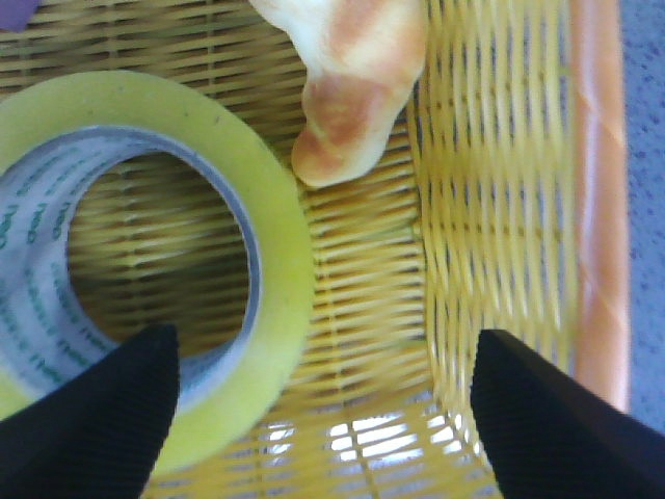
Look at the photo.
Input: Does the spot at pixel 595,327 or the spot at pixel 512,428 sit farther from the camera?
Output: The spot at pixel 595,327
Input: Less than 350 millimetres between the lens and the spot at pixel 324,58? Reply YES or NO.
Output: YES
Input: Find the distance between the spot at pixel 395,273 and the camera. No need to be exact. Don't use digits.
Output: One hundred ninety-two millimetres
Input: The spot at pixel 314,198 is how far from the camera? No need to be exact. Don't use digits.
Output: One hundred eighty-eight millimetres
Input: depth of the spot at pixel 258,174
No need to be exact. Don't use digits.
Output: One hundred forty-six millimetres
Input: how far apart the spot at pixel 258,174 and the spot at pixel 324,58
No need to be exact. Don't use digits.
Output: Forty-five millimetres
